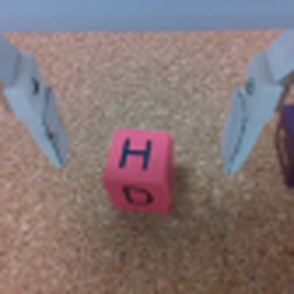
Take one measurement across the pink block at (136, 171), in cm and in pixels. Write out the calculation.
True size: about 3.7 cm
Opposite edges: (106, 171), (173, 171)
Size in the image = 173 - 106 = 67 px
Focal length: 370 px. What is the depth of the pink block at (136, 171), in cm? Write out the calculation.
Distance = focal length * true size / size in the image = 370 * 3.7 / 67 = 20.4 cm
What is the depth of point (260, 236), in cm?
21.4
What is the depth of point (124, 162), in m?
0.20
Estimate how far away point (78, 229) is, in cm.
22.8
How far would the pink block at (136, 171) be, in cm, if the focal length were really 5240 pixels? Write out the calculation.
Distance = focal length * true size / size in the image = 5240 * 3.7 / 67 = 289.4 cm
